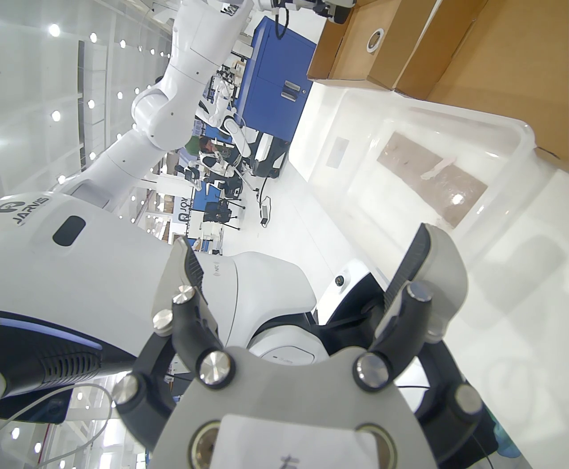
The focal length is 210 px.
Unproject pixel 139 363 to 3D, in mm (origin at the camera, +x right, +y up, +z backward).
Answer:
(-53, -48, -68)

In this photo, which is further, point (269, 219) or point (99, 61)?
point (99, 61)

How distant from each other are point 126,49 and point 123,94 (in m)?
0.987

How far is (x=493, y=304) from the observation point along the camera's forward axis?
22.5 centimetres

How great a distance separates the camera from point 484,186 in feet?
0.821

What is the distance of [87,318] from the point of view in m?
0.248

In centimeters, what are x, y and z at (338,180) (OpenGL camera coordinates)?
(10.0, 9.2, -45.6)

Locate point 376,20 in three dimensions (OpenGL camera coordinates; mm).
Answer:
(195, 472, -468)

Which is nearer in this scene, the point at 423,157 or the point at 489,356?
the point at 489,356

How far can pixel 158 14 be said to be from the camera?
15.217ft

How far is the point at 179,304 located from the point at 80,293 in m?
0.292

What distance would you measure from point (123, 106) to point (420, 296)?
697.7cm

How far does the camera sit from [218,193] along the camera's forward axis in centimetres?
363.2

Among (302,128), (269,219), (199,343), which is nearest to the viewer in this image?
(199,343)

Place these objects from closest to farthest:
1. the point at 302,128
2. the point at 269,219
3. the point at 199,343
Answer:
the point at 199,343 < the point at 302,128 < the point at 269,219

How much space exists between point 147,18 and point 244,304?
760.6 centimetres

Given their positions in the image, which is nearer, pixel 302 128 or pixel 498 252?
pixel 498 252

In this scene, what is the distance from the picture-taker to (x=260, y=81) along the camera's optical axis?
4.077 feet

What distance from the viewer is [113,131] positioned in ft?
15.544

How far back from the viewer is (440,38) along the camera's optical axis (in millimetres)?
278

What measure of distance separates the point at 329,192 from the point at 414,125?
0.620 ft

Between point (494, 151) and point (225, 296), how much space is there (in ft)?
1.468

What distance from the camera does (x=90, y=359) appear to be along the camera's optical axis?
10.13 inches
